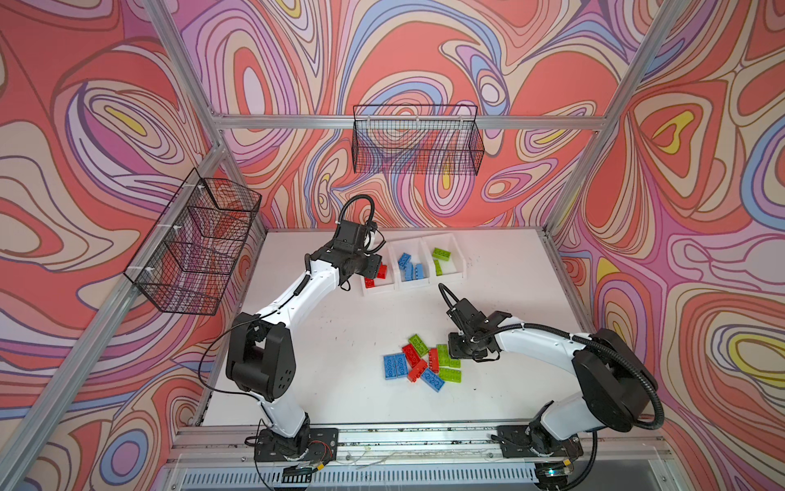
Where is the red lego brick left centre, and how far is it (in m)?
(383, 269), 1.094 m
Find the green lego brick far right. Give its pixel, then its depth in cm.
(438, 253), 113.0 cm
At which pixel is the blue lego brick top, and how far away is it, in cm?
(404, 258), 110.6 cm
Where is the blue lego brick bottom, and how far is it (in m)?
(432, 379), 0.838 m
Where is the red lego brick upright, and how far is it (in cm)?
(433, 359), 86.5 cm
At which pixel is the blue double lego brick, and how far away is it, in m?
(396, 365), 0.891 m
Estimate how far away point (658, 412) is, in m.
0.400
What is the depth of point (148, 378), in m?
0.685
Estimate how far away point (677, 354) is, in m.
0.708
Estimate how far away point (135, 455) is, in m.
0.642
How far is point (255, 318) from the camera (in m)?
0.473
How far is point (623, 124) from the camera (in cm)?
89.0
